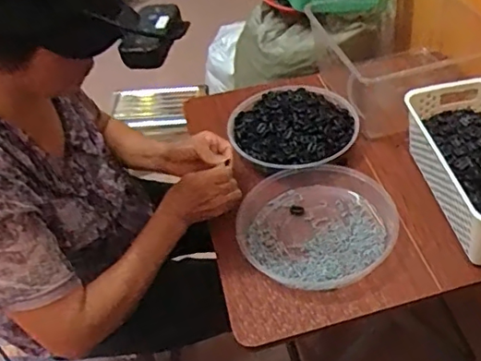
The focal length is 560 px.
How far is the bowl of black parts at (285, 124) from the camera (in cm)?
97.4
